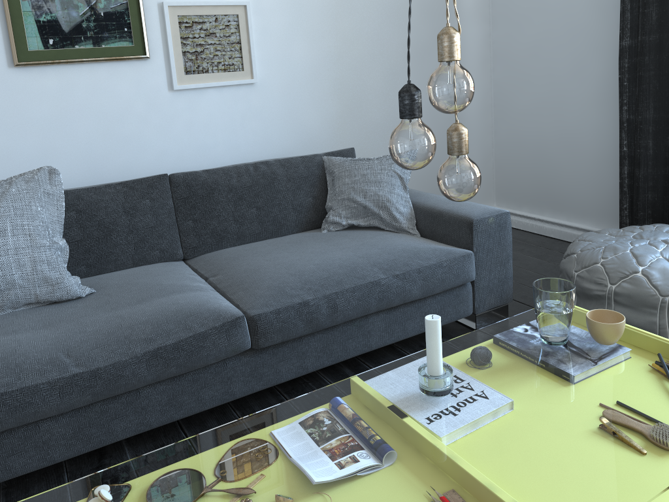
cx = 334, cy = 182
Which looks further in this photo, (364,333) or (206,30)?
(206,30)

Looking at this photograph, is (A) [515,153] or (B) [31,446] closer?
(B) [31,446]

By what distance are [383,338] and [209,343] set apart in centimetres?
68

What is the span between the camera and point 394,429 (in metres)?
10.9

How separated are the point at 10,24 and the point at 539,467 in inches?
408

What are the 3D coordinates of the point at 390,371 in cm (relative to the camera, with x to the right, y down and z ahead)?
(112, 380, 1155)

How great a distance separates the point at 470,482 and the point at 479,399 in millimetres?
1446

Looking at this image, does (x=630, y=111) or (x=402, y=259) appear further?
(x=630, y=111)

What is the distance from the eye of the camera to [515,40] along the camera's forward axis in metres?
3.57

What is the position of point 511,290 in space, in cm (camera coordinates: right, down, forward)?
(75, 46, 243)

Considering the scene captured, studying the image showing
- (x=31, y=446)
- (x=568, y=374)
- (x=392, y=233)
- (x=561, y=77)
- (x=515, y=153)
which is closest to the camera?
(x=31, y=446)

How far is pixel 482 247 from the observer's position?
2.32m

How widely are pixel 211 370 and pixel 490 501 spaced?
9698mm

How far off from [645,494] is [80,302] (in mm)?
9859

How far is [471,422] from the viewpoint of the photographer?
10.6m

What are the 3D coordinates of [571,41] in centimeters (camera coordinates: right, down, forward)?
(133, -79, 323)

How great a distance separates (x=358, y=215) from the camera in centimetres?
261

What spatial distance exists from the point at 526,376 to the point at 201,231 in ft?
32.2

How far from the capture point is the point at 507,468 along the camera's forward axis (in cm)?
991

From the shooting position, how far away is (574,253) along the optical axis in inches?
92.1

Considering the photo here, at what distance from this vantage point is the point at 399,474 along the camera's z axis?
10378 millimetres

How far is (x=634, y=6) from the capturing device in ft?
9.02

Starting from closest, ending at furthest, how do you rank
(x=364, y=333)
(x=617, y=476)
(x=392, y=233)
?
(x=364, y=333) → (x=392, y=233) → (x=617, y=476)
